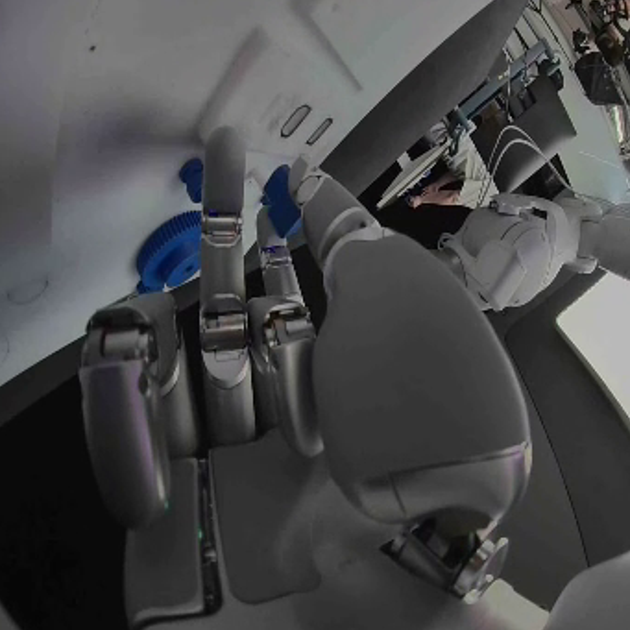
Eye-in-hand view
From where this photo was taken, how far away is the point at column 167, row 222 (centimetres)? Roughly 13.8cm
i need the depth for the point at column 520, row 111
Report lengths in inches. Roughly 31.7in
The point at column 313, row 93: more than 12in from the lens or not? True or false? False
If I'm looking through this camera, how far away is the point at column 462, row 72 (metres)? Roughly 0.259m
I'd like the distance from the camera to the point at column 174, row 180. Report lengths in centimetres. Roughly 11.3cm
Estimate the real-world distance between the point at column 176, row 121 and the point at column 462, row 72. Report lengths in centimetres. Roughly 40.5cm
